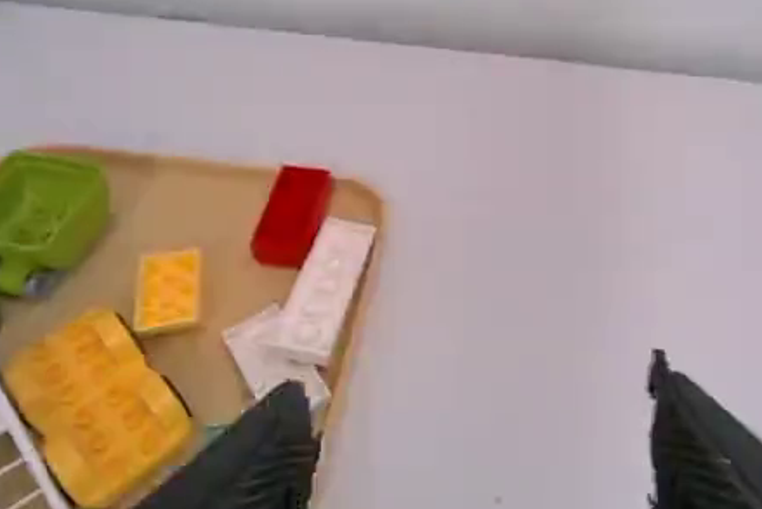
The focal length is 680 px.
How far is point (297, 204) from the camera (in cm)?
41.8
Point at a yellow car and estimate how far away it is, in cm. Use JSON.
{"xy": [110, 421], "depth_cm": 32.2}
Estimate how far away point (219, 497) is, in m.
0.06
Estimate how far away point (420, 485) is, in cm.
33.2
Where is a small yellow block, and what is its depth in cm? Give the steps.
Position in the image: (169, 285)
Opposite edges: (136, 291), (198, 291)
Apparent span = 198 − 136 = 62 px
Actual span ≈ 3.3 cm
Distance from the camera = focal length × actual span / apparent span = 680 × 3.3 / 62 = 36.2 cm
